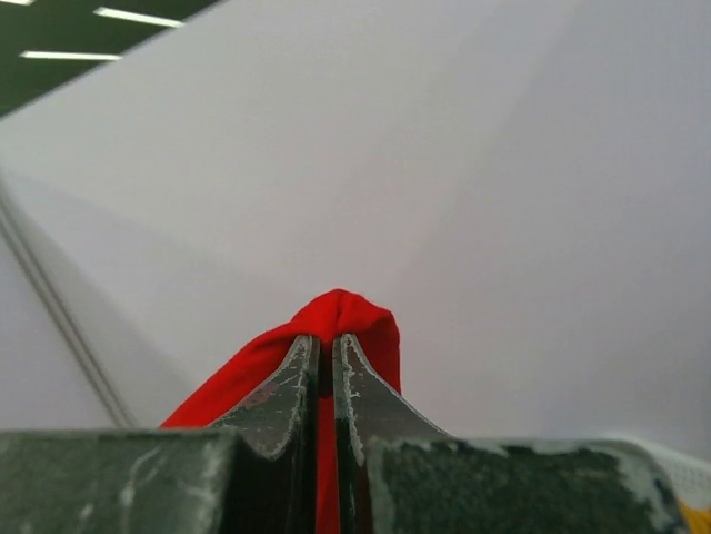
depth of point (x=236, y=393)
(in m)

0.158

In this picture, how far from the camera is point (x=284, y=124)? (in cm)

73.2

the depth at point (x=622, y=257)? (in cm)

68.6

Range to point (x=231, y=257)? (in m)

0.847

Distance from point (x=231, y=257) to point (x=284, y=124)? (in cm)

25.8

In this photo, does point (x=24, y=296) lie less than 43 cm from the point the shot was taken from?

nope

